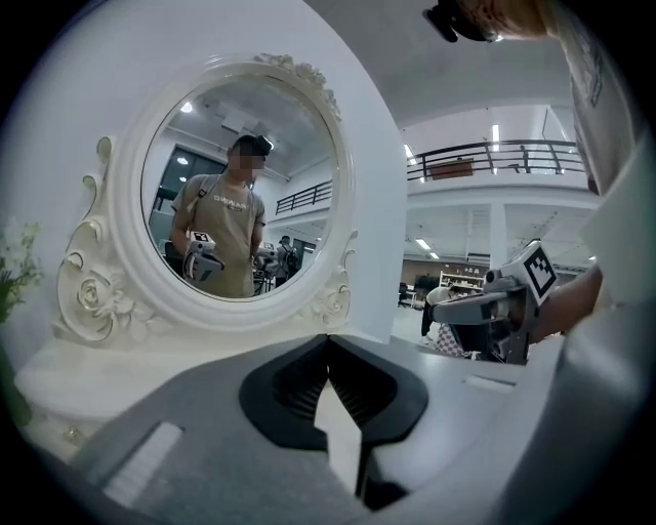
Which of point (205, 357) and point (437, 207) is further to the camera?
point (437, 207)

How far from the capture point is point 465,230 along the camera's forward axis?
3056mm

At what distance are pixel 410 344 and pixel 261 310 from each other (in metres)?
3.382

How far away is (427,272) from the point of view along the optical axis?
4.789 metres

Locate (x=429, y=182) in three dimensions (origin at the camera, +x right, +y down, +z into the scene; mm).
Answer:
(1948, -1487, 2451)

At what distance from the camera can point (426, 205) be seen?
2.539 metres

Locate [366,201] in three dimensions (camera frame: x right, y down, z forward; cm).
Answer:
(14.8, -22.4, 56.3)

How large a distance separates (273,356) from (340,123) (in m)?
0.588

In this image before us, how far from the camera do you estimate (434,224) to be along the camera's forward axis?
3.358 metres

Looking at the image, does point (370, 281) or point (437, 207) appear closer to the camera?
point (370, 281)

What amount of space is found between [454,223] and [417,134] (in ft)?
8.003

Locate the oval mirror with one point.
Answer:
(241, 195)

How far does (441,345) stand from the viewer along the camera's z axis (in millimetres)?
2289

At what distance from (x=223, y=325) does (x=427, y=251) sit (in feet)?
17.199

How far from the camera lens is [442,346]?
226.5 centimetres

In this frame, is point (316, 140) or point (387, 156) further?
point (387, 156)

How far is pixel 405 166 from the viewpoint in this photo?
971 mm

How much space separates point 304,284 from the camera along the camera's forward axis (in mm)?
359
